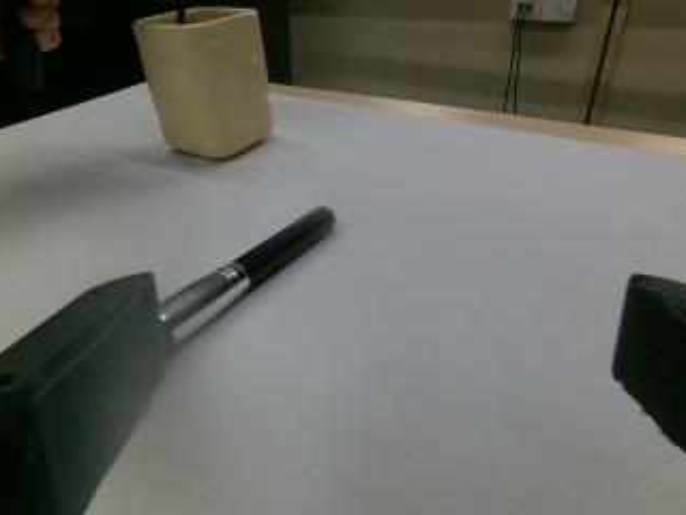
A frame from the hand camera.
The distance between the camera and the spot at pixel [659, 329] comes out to 0.076m.
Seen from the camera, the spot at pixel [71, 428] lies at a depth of 0.061m.
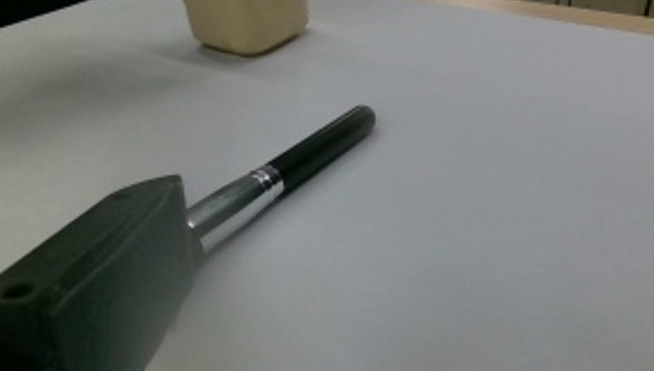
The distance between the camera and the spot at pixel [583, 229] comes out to 0.213m.
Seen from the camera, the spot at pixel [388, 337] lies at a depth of 0.186m.
